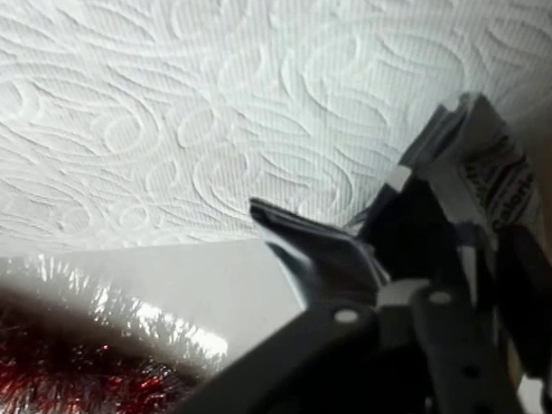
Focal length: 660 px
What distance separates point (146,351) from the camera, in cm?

46.9

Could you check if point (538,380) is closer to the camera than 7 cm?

no

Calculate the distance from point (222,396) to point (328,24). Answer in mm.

104

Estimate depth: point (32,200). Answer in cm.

28.0

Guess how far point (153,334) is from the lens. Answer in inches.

17.2

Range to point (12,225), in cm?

30.0

